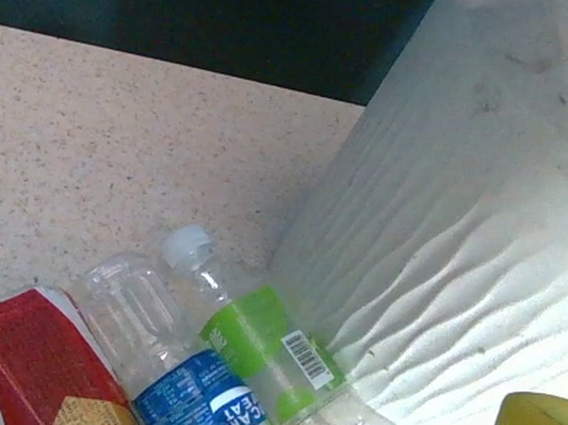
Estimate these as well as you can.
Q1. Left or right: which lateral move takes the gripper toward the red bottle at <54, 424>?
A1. left

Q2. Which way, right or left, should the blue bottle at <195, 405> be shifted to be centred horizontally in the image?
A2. right

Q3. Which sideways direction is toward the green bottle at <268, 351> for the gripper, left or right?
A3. right

